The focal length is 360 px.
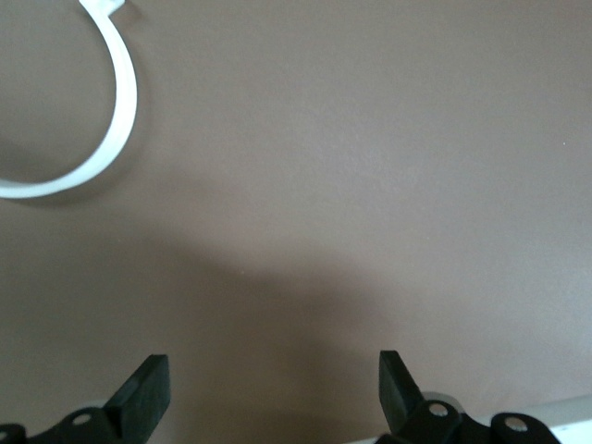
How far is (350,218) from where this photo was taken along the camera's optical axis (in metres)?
0.318

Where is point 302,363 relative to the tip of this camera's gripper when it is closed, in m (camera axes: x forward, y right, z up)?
(0.177, 0.013, -0.068)

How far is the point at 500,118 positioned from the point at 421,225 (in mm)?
120

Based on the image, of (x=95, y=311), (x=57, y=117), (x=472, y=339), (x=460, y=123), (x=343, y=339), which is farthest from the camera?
(x=472, y=339)

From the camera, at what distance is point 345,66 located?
28.9 cm

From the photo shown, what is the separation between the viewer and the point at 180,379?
32.2 cm

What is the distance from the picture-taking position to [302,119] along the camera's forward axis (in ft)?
0.959

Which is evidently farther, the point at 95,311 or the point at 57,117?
the point at 95,311

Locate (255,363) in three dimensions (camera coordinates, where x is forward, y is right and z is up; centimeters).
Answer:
(33.2, -4.0, -12.8)

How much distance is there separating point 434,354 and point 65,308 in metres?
0.345

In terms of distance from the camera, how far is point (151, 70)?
26.4cm

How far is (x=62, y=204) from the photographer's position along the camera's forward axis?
10.72 inches

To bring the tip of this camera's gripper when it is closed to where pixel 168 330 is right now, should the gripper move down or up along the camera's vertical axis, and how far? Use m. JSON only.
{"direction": "down", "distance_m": 0.029}

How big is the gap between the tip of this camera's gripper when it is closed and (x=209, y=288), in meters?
0.159

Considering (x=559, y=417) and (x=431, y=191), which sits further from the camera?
(x=559, y=417)

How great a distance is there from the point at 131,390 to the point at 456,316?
12.89 inches

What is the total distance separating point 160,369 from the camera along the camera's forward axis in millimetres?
141

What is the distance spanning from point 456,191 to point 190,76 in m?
0.250

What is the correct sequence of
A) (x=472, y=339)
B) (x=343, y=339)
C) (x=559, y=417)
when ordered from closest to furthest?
(x=343, y=339) → (x=472, y=339) → (x=559, y=417)

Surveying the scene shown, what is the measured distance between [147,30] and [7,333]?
261mm

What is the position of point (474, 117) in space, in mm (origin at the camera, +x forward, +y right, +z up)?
(320, 157, 97)

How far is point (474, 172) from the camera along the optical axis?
331 millimetres

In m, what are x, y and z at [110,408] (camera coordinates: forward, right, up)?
(0.114, -0.060, -0.058)

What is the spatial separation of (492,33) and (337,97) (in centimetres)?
14.9

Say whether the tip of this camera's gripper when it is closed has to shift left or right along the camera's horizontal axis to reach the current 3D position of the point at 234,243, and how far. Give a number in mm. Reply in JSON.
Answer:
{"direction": "left", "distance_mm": 44}

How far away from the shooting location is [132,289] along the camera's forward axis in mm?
296

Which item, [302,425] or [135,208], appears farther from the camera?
[302,425]
